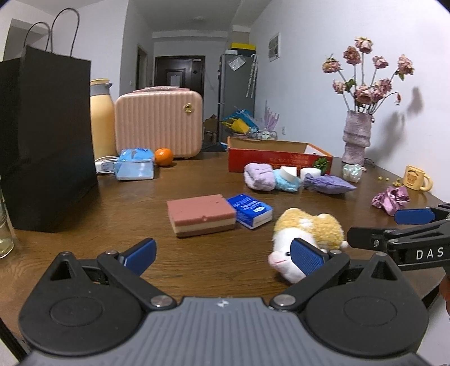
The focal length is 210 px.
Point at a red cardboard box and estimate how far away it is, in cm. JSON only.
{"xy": [278, 154], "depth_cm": 58.5}
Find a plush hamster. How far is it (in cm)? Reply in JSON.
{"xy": [321, 230], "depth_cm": 25.6}
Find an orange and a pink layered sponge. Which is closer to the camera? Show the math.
Orange: pixel (163, 155), depth ~ 61.9 cm
Pink layered sponge: pixel (193, 216), depth ~ 30.7 cm
Depths: 30.7 < 61.9
Closer: pink layered sponge
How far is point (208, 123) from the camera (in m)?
4.520
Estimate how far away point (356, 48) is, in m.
0.861
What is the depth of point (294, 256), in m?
0.132
